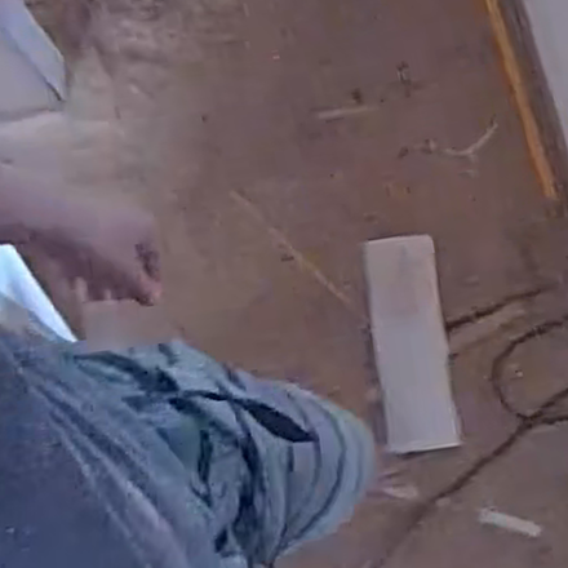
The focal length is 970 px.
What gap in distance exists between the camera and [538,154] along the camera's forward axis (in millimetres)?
1465

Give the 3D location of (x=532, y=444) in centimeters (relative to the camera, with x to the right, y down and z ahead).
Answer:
(35.9, 23.0, 141.1)

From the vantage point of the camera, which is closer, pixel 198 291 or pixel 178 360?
pixel 178 360

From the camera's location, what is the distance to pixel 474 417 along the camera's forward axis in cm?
142.9

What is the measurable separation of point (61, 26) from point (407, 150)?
59.3 cm

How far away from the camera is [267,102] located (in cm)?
156.2

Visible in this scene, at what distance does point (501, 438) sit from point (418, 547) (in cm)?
19.0

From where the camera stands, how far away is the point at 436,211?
1.50m

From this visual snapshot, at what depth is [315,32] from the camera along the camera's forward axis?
1562 mm

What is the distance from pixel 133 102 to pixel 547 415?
803 millimetres

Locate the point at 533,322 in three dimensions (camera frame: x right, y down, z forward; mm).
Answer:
(371, 57, 1430)

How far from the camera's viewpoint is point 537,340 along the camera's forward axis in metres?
1.43

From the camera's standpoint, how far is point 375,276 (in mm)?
1500

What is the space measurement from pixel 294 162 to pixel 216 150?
0.416 ft

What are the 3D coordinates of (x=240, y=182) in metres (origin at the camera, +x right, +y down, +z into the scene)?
(-0.068, -0.162, 1.543)

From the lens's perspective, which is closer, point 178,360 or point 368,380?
point 178,360

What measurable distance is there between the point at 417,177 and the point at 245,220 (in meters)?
0.28

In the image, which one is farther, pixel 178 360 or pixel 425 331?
pixel 425 331

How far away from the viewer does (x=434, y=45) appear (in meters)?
1.52

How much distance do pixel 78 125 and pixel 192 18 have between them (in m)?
0.25

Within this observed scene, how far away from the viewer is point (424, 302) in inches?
58.07
